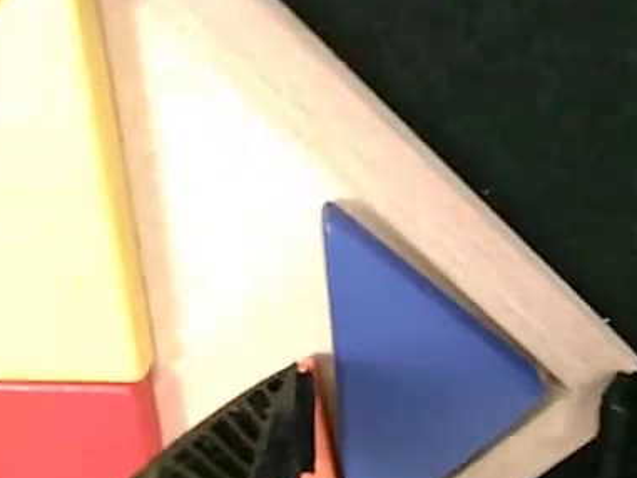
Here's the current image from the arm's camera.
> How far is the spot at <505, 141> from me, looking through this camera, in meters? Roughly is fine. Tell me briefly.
0.12 m, roughly.
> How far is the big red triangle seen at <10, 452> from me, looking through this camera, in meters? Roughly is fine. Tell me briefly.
0.14 m, roughly.
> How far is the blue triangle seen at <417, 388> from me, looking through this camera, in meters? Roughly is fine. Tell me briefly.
0.13 m, roughly.
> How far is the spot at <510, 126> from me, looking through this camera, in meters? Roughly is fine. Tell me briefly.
0.12 m, roughly.
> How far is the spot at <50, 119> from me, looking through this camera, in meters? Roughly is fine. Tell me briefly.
0.12 m, roughly.
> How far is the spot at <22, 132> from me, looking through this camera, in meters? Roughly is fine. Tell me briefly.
0.12 m, roughly.
